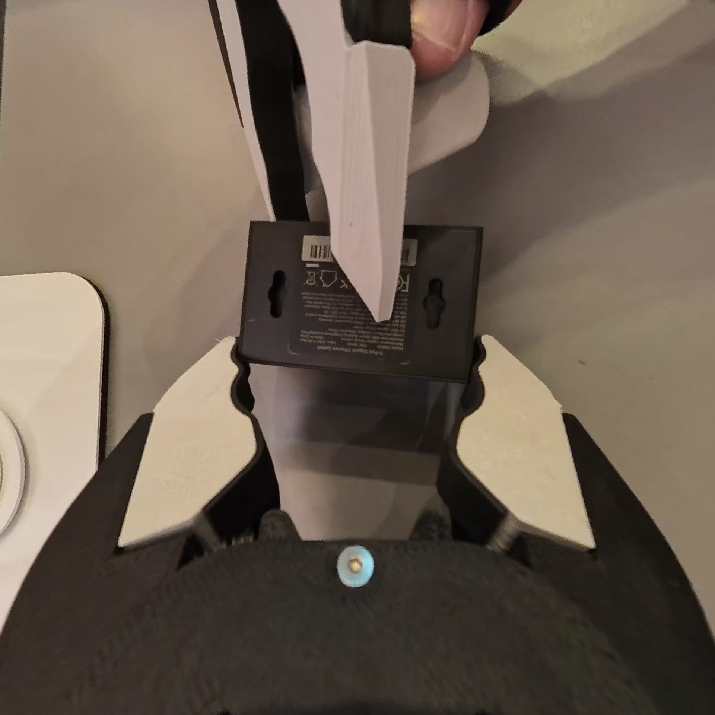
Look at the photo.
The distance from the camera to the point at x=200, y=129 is 16.7 cm.
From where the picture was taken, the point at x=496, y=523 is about 6.1 cm away.
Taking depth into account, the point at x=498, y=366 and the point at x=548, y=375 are 5.0 cm apart.
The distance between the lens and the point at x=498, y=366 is 10.1 cm.
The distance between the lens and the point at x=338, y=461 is 14.6 cm.
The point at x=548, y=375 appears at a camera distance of 13.4 cm.
